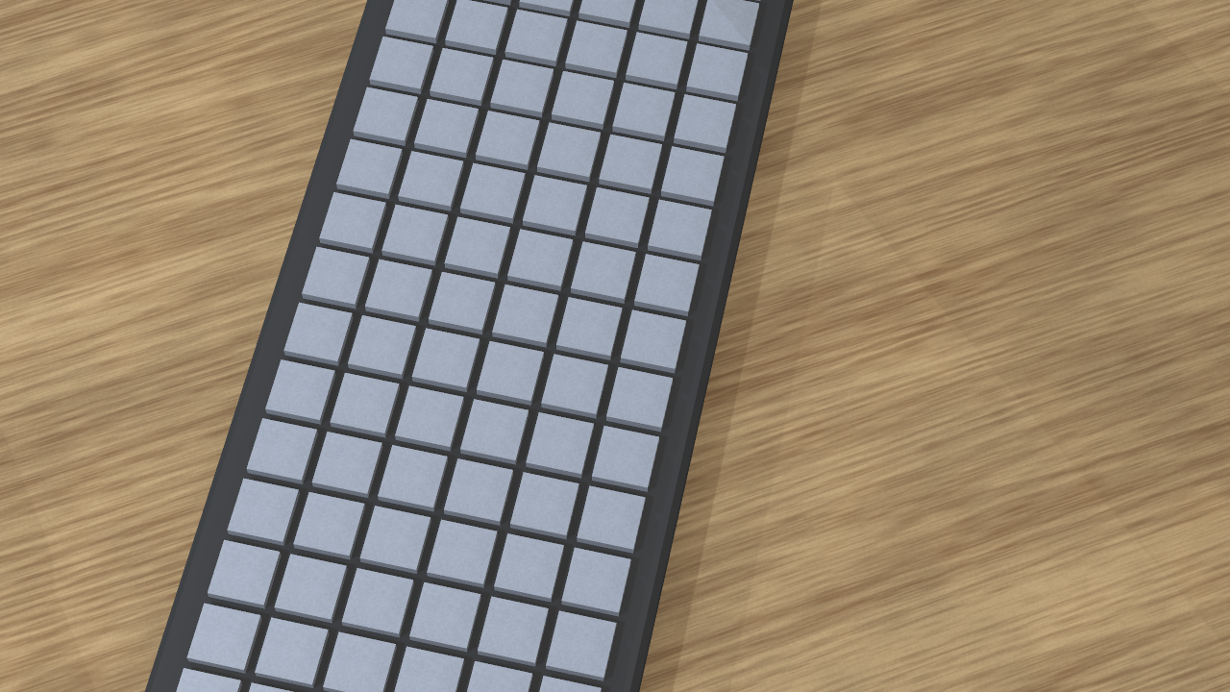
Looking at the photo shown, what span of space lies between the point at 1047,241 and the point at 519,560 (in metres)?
0.19

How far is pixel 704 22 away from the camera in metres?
0.73

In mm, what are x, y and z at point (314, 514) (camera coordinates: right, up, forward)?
(-83, -47, 657)

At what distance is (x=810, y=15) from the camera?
2.476 ft

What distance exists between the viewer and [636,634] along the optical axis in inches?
25.41

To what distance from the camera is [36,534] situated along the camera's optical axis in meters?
0.67

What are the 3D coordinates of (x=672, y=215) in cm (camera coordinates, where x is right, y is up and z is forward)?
(1.7, 3.9, 70.1)

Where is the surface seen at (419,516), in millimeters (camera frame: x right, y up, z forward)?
(-54, -47, 657)

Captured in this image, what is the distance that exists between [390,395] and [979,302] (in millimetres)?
179

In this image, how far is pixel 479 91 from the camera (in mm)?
720

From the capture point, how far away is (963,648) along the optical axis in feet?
2.16

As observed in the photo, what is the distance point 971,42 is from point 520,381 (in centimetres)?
19.1

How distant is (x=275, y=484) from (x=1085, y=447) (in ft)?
0.77

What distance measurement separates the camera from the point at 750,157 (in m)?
0.71

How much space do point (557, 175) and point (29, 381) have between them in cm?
16.7

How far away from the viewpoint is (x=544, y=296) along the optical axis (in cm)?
68.8

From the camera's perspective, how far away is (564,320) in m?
0.69

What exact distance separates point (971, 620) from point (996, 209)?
5.29 inches
